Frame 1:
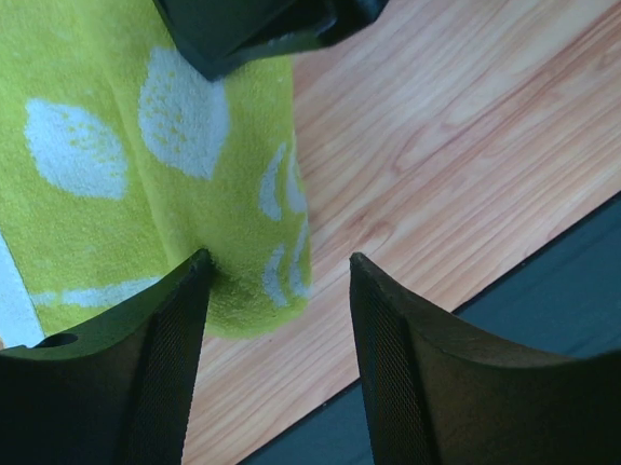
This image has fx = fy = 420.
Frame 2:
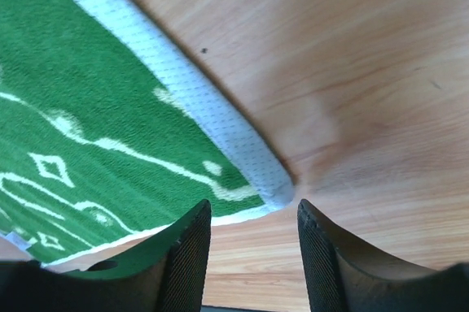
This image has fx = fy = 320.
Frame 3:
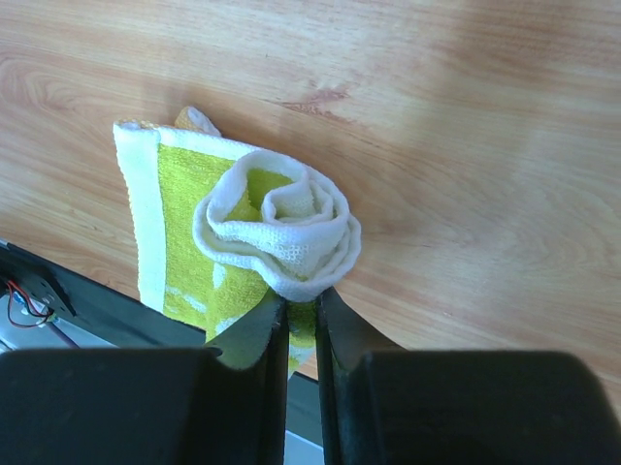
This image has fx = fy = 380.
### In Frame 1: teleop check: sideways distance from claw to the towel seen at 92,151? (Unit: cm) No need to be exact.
left 6

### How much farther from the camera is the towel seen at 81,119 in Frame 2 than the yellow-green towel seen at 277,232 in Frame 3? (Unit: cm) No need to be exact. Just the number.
5

